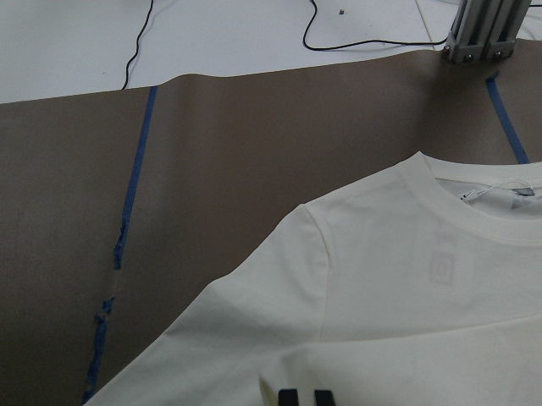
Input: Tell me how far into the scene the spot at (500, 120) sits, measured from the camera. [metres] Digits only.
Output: 0.407
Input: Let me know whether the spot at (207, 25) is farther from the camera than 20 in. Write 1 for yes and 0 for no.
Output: 1
